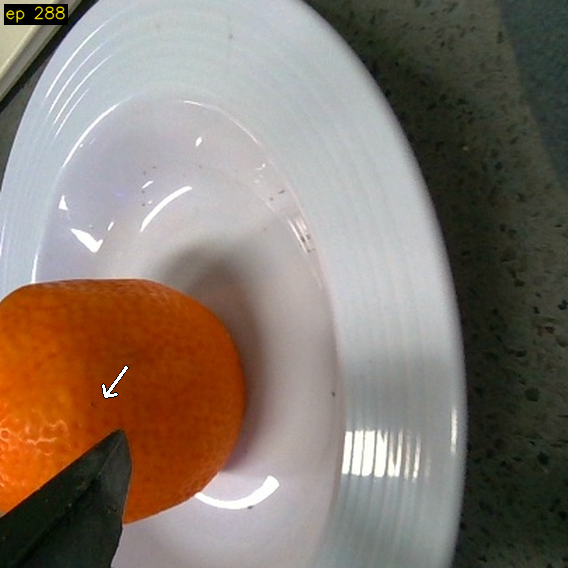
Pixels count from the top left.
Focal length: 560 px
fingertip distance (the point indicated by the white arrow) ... 2.3 inches
